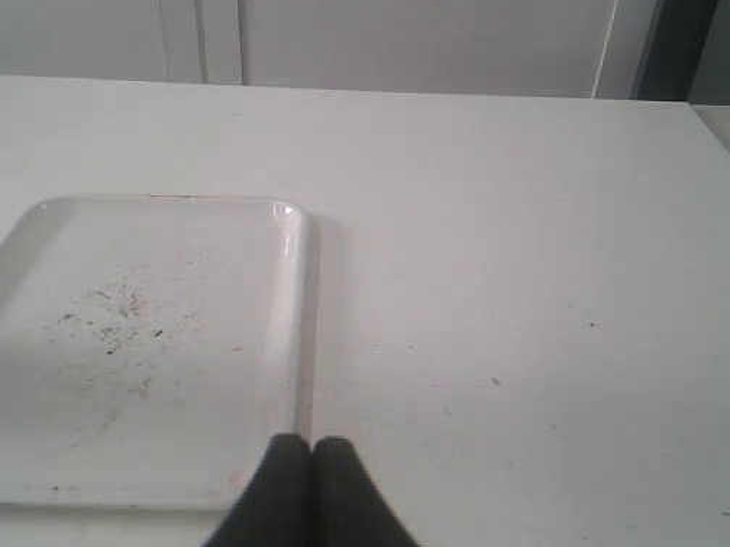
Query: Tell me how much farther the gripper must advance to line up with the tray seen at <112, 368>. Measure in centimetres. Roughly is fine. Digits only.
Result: 24
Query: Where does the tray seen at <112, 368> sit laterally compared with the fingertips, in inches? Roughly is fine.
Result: left by 4
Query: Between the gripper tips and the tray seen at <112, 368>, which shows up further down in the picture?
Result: the gripper tips
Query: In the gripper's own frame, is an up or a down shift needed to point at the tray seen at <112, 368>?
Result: down
